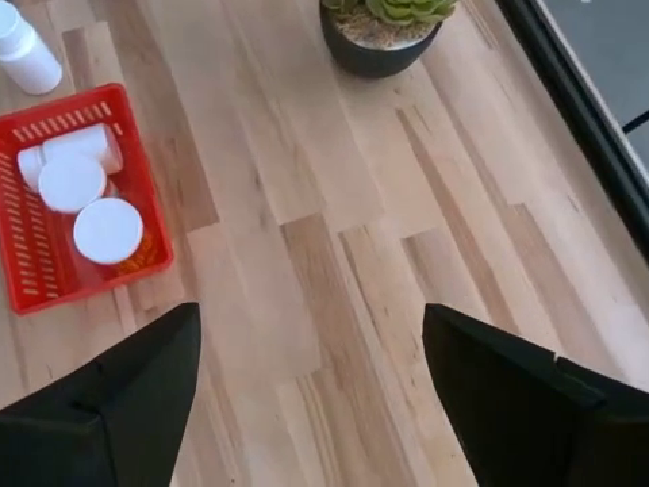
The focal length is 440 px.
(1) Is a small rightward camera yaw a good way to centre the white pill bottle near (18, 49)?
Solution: no
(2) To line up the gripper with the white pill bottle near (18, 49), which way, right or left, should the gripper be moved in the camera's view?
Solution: left
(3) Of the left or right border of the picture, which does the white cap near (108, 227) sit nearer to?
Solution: left
